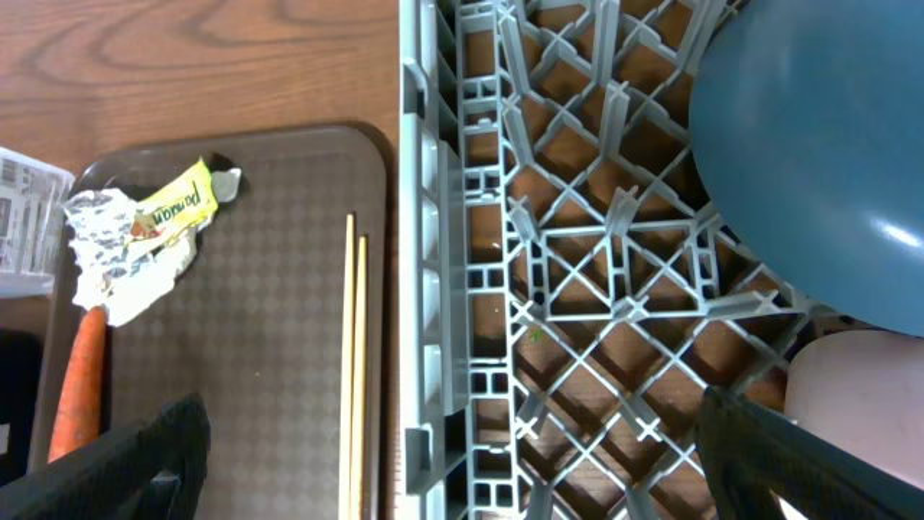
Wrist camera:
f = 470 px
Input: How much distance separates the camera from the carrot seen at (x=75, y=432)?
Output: That's 35.8 cm.
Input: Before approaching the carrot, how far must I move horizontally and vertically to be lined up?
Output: Adjust 29.6 cm to the left and 20.0 cm down.
